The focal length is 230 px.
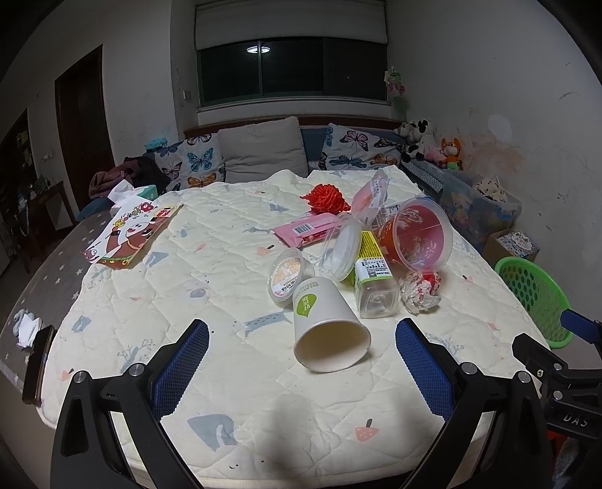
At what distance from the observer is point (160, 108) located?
138.1 cm

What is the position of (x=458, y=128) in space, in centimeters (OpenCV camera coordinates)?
(106.2, -85.8, 110.6)

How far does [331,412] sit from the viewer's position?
0.17m

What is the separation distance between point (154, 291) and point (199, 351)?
274 millimetres

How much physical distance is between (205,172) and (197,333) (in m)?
1.66

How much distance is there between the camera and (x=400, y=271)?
0.982ft

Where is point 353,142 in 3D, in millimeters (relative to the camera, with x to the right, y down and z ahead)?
(379, -806, 1482)

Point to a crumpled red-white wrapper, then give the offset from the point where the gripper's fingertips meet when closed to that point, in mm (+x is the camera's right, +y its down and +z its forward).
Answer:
(421, 291), offset (141, 7, 110)

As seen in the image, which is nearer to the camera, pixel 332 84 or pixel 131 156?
pixel 131 156

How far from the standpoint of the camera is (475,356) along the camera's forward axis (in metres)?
0.20

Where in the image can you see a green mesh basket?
(534, 297)

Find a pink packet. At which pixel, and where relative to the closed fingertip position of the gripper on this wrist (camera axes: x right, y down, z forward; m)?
(308, 230), offset (0.013, -0.077, 0.245)

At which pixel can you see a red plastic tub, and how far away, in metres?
(418, 234), 0.300 metres

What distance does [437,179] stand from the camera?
1209mm

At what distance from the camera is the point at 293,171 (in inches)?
60.86

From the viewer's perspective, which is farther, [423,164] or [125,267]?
[423,164]

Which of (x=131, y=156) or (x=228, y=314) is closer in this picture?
(x=228, y=314)

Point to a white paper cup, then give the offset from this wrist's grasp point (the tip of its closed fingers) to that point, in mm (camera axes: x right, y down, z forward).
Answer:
(327, 330), offset (25, 33, 72)

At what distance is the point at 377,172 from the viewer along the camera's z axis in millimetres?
399

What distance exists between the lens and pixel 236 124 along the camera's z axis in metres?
1.74

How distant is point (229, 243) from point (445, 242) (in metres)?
0.34

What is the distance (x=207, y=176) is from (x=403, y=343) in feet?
5.53

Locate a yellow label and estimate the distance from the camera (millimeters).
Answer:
(372, 254), 271 millimeters
